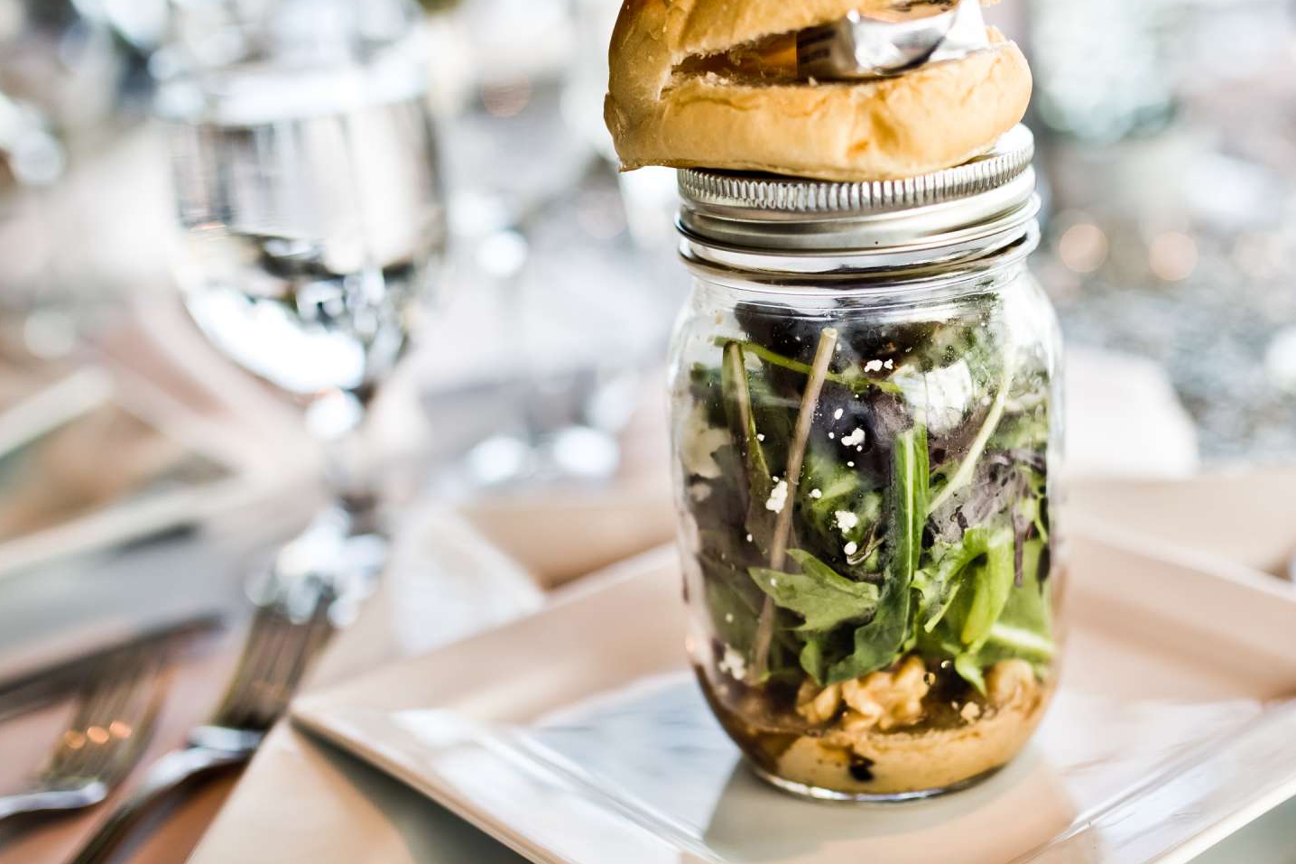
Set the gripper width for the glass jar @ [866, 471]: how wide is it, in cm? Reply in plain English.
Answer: Maybe 7.3 cm.
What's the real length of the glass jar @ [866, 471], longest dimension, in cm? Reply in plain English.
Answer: Somewhere around 11.8 cm.
